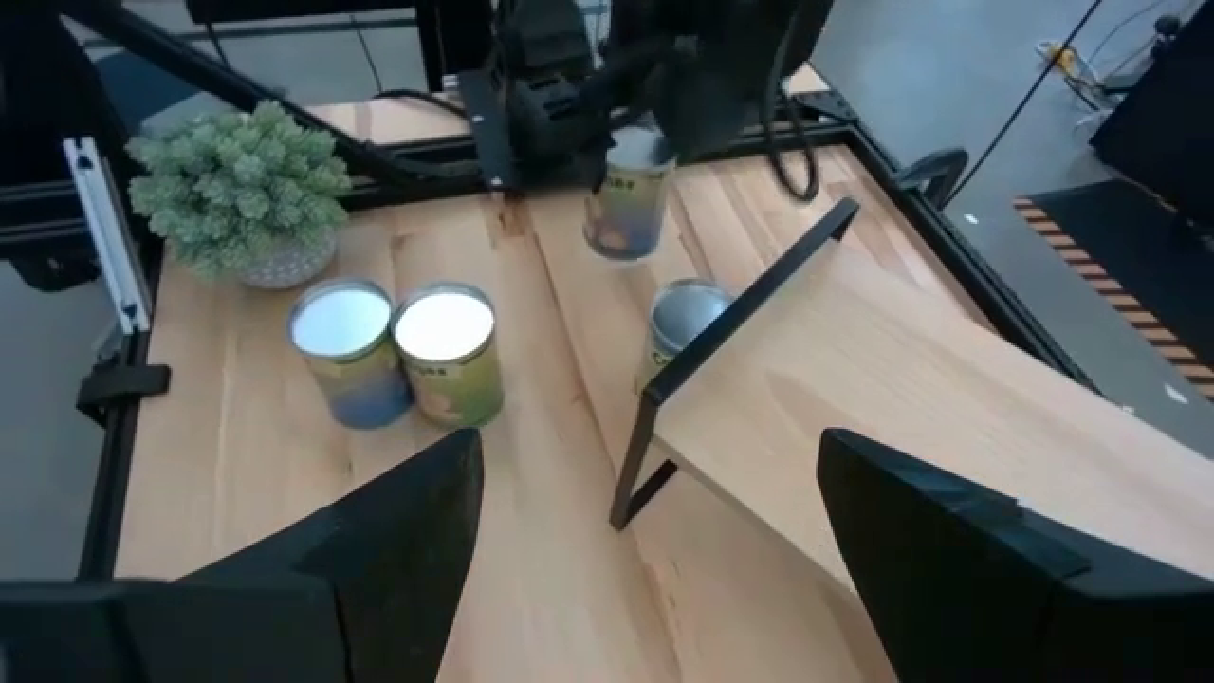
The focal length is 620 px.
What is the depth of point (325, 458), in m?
0.447
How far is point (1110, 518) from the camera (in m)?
0.303
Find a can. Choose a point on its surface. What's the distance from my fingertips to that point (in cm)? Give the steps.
Where the fingertips would meet: pixel (662, 449), depth ≈ 10.9 cm
Can: pixel (338, 319), depth ≈ 40.5 cm
Ahead = object depth − fingertip depth = 40.5 − 10.9 = 29.6 cm
Right of the fingertips ≈ -18.5 cm
Down from the fingertips ≈ -3.5 cm
Distance = √(ahead² + right² + down²) = √(29.6² + (-18.5)² + (-3.5)²) = 35.1 cm
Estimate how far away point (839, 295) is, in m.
0.378
